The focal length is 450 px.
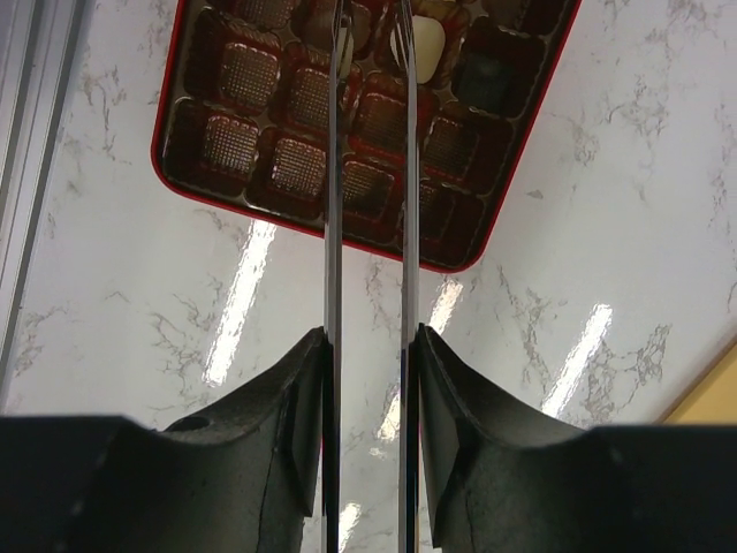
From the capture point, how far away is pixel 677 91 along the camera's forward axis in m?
0.291

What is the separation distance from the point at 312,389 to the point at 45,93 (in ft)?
0.903

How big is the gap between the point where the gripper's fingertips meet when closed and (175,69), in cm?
16.8

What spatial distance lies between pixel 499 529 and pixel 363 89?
0.254 meters

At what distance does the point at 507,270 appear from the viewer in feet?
1.041

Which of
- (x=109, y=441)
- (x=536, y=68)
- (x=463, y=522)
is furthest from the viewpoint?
(x=536, y=68)

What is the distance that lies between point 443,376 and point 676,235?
30.3 centimetres

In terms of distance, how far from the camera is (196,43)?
0.221 meters

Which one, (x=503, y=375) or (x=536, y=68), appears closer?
(x=536, y=68)

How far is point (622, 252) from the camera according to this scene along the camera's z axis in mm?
320

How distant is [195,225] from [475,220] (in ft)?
0.581

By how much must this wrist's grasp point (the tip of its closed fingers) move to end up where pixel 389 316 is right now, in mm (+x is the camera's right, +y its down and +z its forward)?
(12, 8, 171)

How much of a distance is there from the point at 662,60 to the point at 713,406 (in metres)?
0.268

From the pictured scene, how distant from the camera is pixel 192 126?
25.1 centimetres

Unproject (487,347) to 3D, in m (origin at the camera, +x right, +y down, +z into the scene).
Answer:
(0.083, 0.051, 0.334)

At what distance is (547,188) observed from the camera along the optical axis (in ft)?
0.994

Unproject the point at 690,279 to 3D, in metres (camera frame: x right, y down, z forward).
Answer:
(0.233, 0.001, 0.330)

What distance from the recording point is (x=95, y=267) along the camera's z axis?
29.5 cm

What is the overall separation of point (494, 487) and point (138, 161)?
0.294m

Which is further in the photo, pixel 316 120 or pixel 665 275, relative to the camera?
pixel 665 275

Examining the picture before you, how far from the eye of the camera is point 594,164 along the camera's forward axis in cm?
30.1

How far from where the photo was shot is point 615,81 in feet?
0.940

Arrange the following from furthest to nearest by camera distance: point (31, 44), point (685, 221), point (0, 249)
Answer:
1. point (685, 221)
2. point (0, 249)
3. point (31, 44)

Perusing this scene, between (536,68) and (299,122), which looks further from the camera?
(299,122)

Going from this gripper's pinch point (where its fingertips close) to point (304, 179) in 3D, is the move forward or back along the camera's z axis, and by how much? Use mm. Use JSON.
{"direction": "forward", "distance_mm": 136}

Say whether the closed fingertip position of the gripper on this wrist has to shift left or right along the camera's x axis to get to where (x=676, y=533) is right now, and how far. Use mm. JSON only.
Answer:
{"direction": "right", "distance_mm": 22}

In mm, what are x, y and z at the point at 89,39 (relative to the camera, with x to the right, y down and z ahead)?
(-165, -138, 258)
